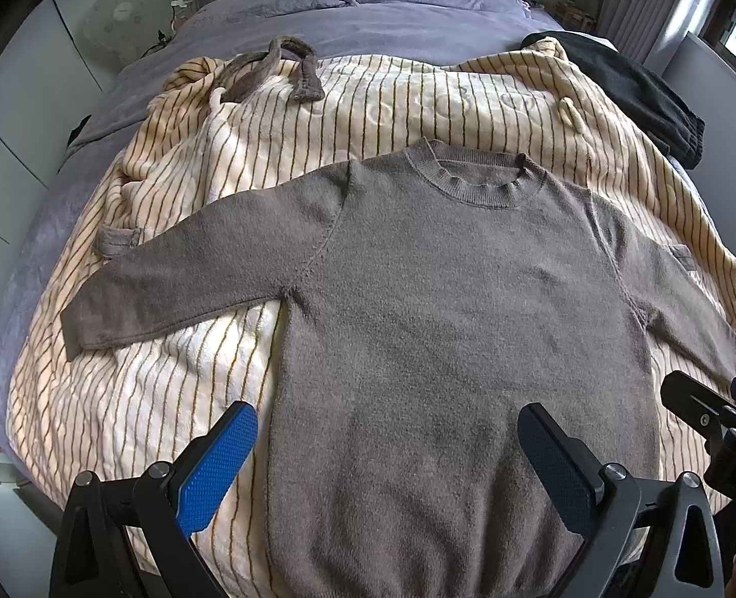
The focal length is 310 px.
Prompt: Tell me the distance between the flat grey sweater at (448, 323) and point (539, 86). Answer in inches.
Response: 15.2 inches.

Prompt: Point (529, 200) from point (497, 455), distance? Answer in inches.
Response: 10.9 inches.

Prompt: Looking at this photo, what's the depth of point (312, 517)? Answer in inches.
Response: 8.1 inches.

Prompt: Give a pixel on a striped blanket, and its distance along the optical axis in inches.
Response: (145, 404), 9.7 inches

